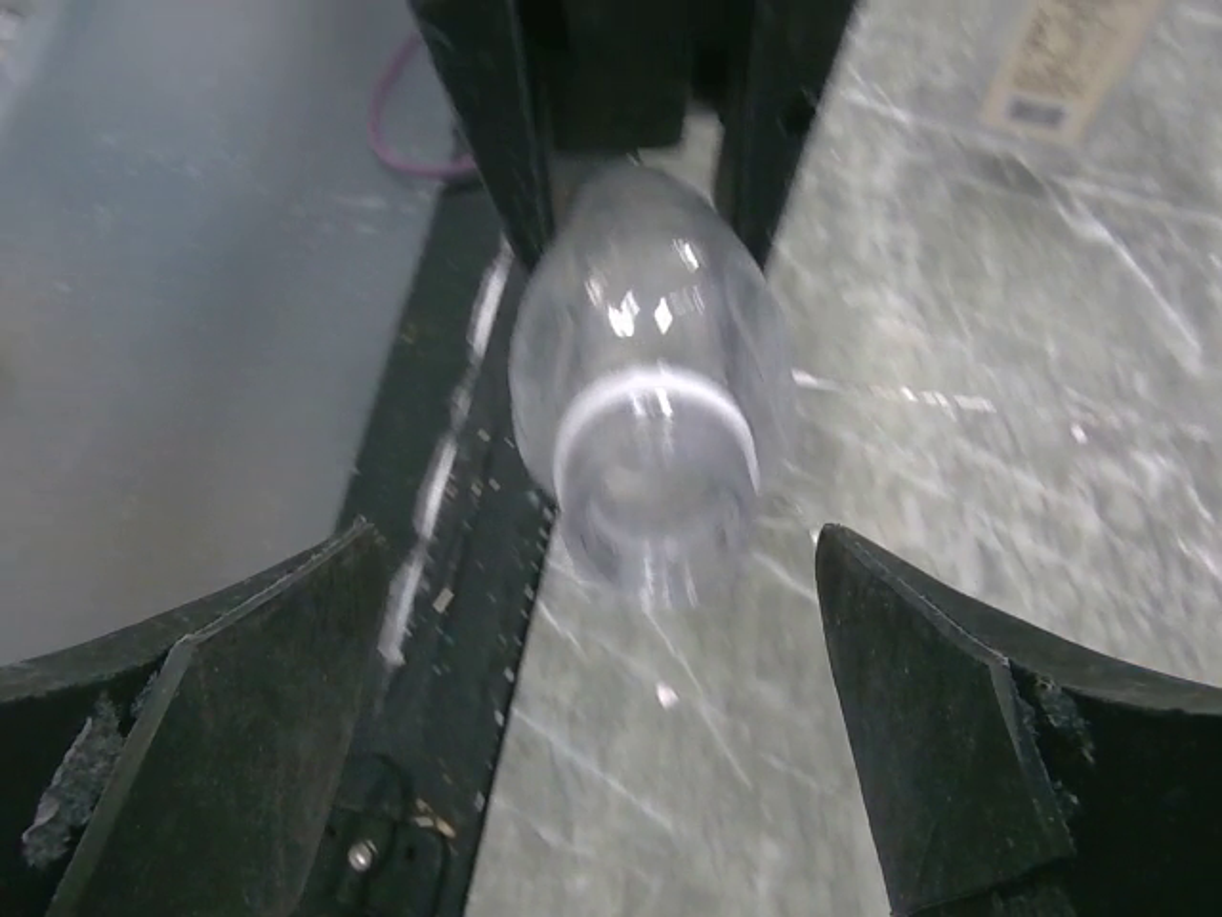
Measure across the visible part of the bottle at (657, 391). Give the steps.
Actual size ≈ 5.8 cm
Edge pixels: (515, 331), (786, 445)
Apparent size = √((786 − 515)² + (445 − 331)²) = 294 px
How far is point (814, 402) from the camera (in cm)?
39.9
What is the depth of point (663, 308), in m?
0.128
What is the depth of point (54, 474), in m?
0.441
